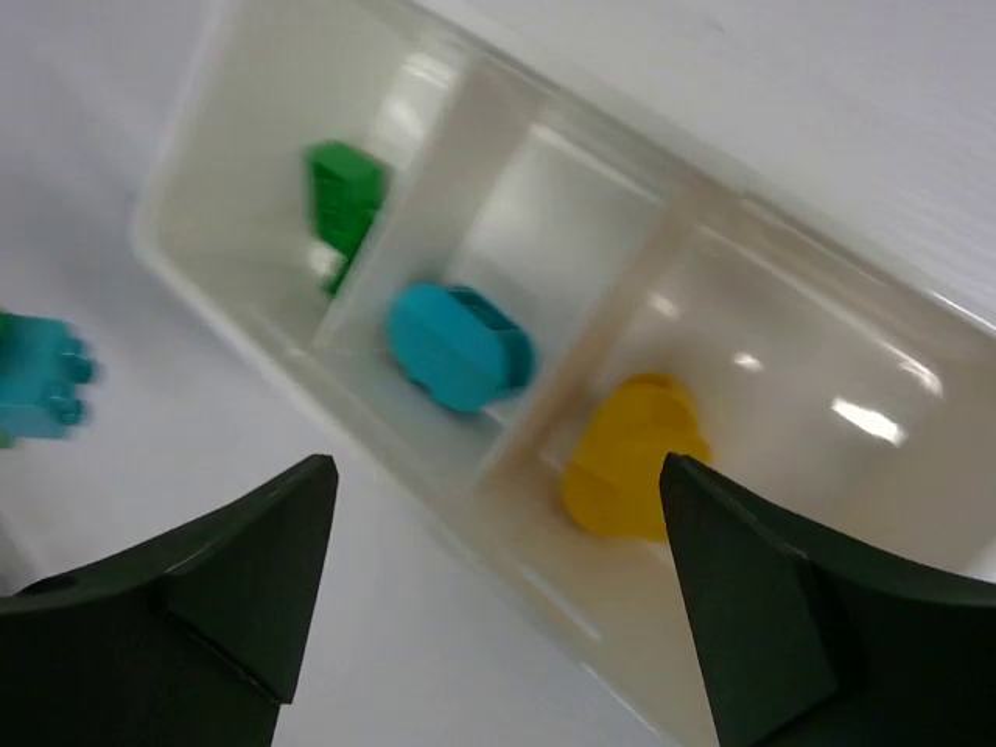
How far is the green lego @ 347,179 from the end effector fingertips (centimetres)? 18.4
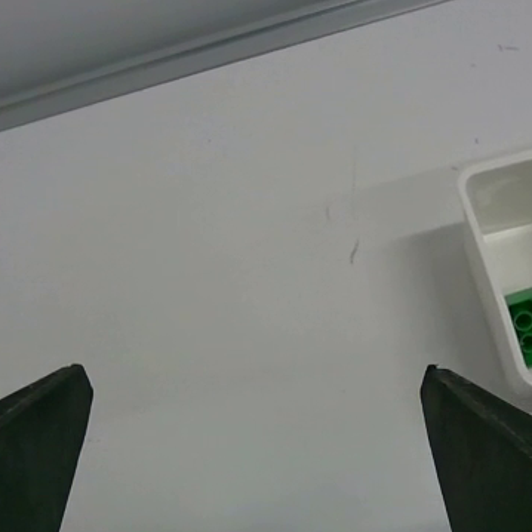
How far is the green lego brick @ 526,304 from the end effector fingertips (centimetres)? 29.5
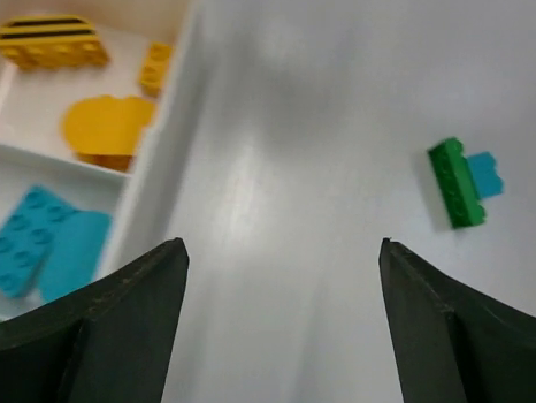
How far is the green lego @ 452,172 from the end effector fingertips (centimetres)? 20.1
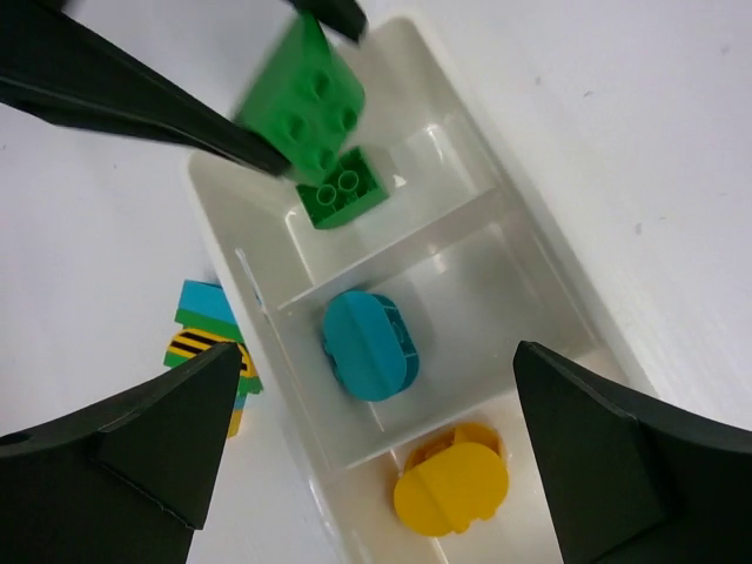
How far is the green brick @ 303,102 from the end effector fingertips (centimetres)? 8.3
